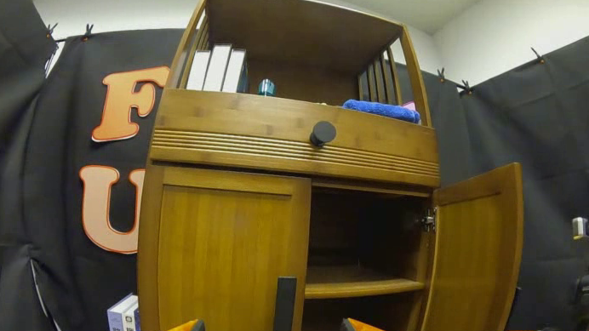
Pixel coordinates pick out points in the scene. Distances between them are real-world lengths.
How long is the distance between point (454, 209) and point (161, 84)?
0.967m

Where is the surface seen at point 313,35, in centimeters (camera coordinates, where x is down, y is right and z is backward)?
(-49.6, 7.0, -81.6)

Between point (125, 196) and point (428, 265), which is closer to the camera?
point (428, 265)

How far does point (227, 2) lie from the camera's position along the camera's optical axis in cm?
67.1

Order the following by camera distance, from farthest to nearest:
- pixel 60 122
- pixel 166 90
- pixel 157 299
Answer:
1. pixel 60 122
2. pixel 166 90
3. pixel 157 299

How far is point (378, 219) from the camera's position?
2.411 ft

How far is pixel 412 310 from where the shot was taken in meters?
0.495

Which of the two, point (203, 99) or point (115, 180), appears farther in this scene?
point (115, 180)

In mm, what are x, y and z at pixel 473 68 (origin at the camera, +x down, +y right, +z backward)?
(-910, 1424, -1697)

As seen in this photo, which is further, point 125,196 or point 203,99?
point 125,196

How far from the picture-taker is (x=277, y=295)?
15.13 inches

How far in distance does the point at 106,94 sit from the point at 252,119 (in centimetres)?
70.8

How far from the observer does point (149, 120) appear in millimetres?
790

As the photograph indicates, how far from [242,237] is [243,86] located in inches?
16.89

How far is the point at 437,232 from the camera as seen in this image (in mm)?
507

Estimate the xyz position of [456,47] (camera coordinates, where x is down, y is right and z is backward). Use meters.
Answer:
(-1.232, 1.451, -1.907)

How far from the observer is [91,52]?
2.733 feet

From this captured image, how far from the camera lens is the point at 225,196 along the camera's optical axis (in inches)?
16.99

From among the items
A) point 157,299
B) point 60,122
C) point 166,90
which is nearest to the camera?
point 157,299

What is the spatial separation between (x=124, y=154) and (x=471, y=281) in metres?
0.991

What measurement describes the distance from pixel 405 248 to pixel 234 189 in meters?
0.428

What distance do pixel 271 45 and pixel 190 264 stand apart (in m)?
0.819

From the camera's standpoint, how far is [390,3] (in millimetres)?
2040
